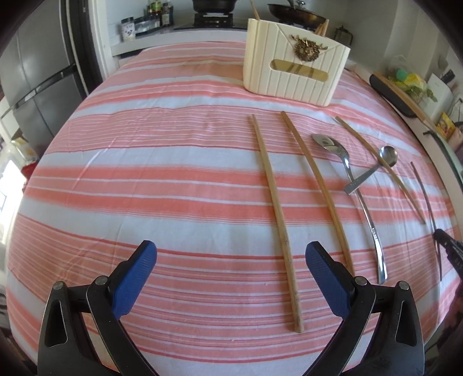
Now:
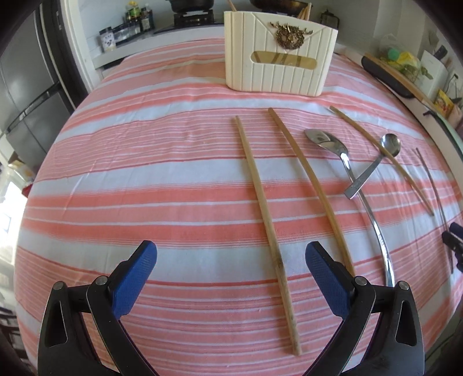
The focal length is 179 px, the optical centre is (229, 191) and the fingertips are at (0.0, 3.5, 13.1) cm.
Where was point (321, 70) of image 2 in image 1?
[331, 83]
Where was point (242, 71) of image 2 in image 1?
[260, 76]
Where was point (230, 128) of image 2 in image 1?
[247, 124]
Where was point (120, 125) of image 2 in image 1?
[141, 109]
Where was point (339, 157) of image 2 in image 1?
[341, 160]
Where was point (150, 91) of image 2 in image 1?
[171, 83]
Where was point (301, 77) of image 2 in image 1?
[313, 88]
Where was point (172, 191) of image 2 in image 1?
[191, 170]
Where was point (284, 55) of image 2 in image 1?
[299, 66]
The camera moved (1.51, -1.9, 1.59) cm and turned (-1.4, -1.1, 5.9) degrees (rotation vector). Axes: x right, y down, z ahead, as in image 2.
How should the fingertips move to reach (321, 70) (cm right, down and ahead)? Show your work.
In image 1: (331, 83)
Lens distortion: too large to triangulate
Estimated depth: about 19.1 cm
Right of the camera: about 13.3 cm
Down from the camera: about -17.6 cm
Offset = (right, down, depth) - fingertips = (13.3, -17.6, 19.1) - (0.0, 3.5, 13.1) = (13.3, -21.1, 6.0) cm
If I closed now, would that point be between the fingertips? no
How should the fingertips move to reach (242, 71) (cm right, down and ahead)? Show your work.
In image 1: (260, 76)
Lens distortion: too large to triangulate
Estimated depth: about 20.5 cm
Right of the camera: about 1.7 cm
Down from the camera: about -16.5 cm
Offset = (right, down, depth) - fingertips = (1.7, -16.5, 20.5) - (0.0, 3.5, 13.1) = (1.7, -20.0, 7.4) cm
If I closed now, would that point be between the fingertips? no
